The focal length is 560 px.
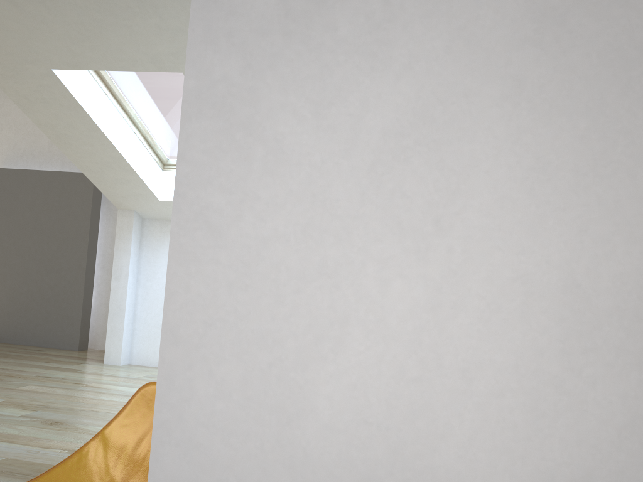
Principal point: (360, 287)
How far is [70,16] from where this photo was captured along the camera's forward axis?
3.66m

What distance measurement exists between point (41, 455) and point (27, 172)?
17.8 ft

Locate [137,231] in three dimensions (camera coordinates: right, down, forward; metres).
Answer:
(-2.49, -0.63, 6.24)

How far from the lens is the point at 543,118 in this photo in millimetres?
256

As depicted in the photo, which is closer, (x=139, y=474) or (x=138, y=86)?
(x=139, y=474)

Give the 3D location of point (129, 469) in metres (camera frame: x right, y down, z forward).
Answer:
(-0.58, 0.46, 1.41)

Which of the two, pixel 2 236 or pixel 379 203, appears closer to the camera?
pixel 379 203

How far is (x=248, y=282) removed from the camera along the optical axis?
275mm

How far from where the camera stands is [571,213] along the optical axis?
0.25 metres

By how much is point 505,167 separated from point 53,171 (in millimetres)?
8021

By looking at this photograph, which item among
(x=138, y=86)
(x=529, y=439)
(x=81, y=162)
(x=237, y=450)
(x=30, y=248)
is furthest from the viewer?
(x=30, y=248)

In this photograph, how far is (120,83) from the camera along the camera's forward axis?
481cm

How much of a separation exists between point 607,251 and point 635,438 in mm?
84

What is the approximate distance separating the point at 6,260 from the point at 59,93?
3.68 m

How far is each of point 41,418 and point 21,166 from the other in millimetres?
5175

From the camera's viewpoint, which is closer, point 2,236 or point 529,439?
point 529,439

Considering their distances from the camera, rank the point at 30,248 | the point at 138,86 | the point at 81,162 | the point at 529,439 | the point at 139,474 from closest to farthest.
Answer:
the point at 529,439 < the point at 139,474 < the point at 138,86 < the point at 81,162 < the point at 30,248

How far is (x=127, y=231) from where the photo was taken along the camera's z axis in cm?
615

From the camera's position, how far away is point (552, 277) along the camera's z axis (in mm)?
253

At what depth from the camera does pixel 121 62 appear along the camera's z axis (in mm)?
3997

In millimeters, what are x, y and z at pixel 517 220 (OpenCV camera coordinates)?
(72, -31, 256)

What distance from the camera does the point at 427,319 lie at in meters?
0.26

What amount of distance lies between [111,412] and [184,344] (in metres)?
4.20
